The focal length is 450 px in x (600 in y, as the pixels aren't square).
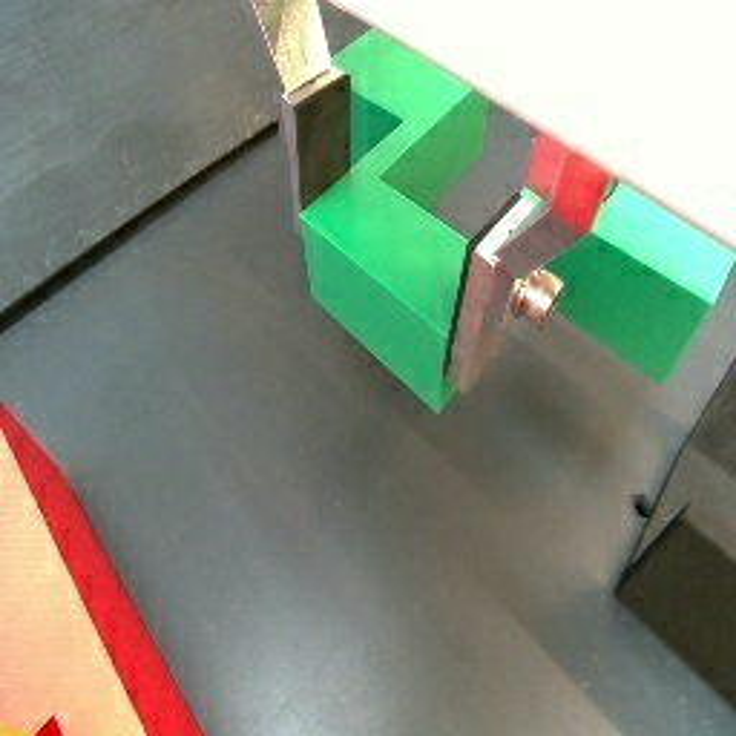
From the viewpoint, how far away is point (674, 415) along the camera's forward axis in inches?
7.46

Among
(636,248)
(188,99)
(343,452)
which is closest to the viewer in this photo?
(636,248)

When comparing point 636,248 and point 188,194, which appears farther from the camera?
point 188,194

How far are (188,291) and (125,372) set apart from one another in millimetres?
46

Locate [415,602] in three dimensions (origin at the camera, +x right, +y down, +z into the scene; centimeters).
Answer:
(2.0, 6.2, 15.9)

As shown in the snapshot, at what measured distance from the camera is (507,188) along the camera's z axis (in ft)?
0.876

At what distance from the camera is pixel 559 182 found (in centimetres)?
9.7

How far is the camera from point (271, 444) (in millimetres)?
192

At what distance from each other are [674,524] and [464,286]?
77 millimetres

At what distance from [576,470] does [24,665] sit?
0.601 ft

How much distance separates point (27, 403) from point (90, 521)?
6.6cm

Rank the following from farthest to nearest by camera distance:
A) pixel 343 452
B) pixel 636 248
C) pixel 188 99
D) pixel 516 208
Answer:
1. pixel 188 99
2. pixel 343 452
3. pixel 636 248
4. pixel 516 208

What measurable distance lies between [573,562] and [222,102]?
27.3 centimetres

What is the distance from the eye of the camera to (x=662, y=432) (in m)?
0.186

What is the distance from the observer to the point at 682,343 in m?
0.146

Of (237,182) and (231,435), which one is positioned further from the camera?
(237,182)

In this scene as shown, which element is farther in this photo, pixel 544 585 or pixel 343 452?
pixel 343 452

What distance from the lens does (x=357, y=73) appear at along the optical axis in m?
0.207

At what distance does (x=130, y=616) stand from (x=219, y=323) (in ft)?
0.369

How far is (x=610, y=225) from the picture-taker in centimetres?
15.2

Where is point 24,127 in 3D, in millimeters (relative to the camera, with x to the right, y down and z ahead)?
(-175, -96, 234)

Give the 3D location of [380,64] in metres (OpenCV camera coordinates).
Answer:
(0.010, -0.106, 0.207)

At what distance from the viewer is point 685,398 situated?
7.59 inches
